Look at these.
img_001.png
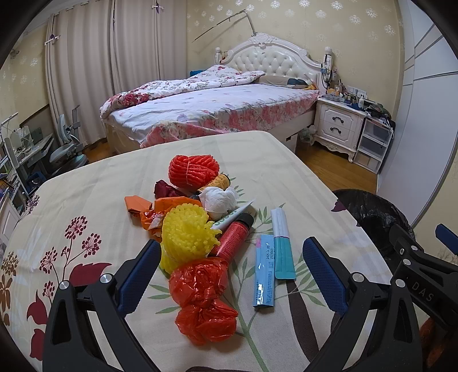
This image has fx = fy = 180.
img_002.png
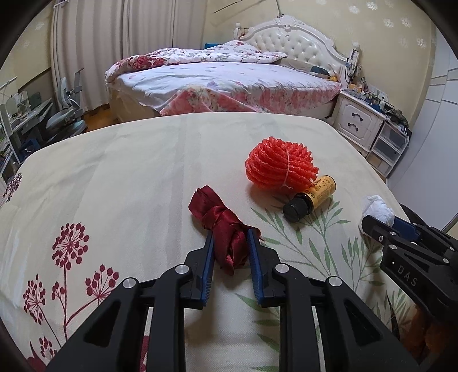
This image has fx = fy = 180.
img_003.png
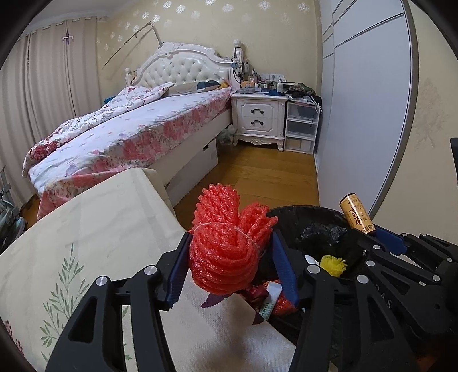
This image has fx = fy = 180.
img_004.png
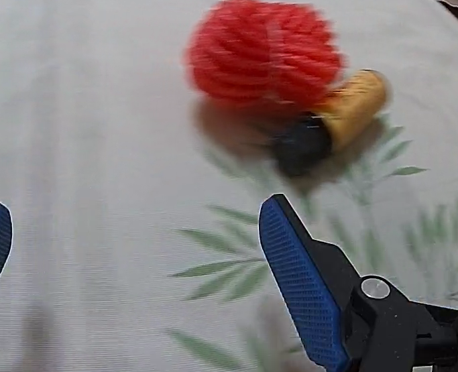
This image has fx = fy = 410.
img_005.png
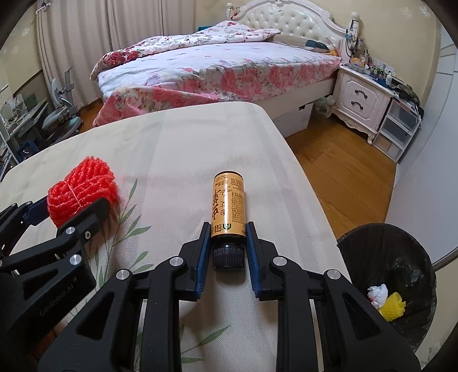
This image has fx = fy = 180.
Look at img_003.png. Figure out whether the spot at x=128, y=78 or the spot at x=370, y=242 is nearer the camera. the spot at x=370, y=242
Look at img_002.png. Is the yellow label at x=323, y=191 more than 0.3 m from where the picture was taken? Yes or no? no
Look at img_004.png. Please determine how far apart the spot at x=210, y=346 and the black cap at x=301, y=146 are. 0.09 m
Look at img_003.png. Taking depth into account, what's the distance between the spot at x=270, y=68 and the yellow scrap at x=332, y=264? 2.03 m
